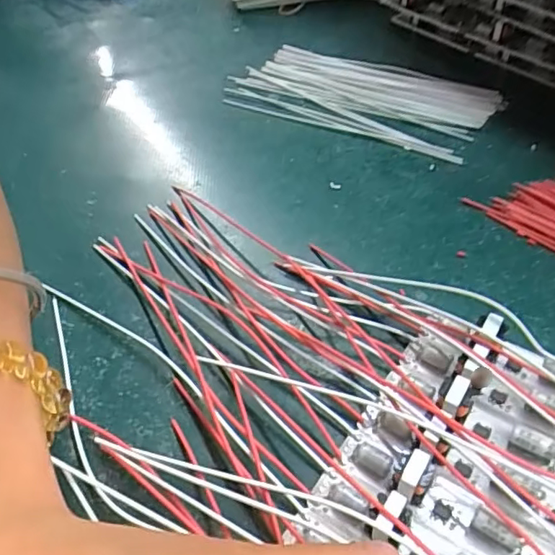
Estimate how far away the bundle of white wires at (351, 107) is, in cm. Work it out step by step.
Opposite edges: (226, 77), (473, 138)
Physical span ≈ 14.4 cm
Span in pixels = √((473 − 226)² + (138 − 77)²) = 254 px
Focal length ≈ 560 px
Distance from the camera = focal length × physical span / span in pixels = 560 × 14.4 / 254 = 31.7 cm
